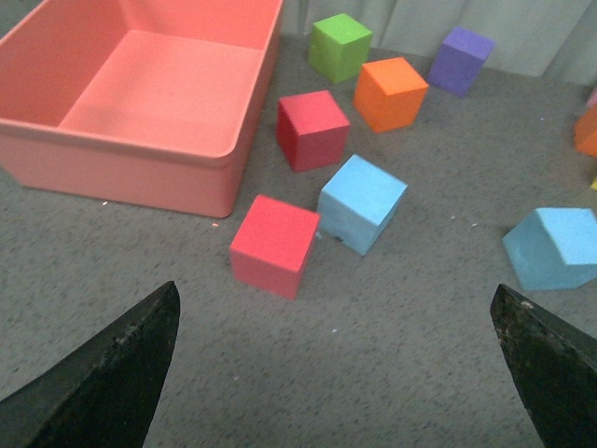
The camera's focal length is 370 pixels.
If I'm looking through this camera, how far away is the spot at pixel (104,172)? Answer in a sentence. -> It's roughly 334 millimetres from the lens.
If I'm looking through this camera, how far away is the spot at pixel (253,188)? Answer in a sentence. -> It's roughly 410 millimetres from the lens.
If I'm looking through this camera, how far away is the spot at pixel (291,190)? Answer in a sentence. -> It's roughly 413 millimetres from the lens.
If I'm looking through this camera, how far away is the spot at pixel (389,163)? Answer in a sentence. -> It's roughly 453 millimetres from the lens.
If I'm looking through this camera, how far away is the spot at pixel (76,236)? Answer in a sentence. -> It's roughly 355 millimetres from the lens.
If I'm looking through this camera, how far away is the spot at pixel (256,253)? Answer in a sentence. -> It's roughly 296 millimetres from the lens.
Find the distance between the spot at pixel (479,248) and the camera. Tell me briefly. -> 394 millimetres from the camera.
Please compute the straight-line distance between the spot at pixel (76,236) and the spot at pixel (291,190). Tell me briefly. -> 219 millimetres
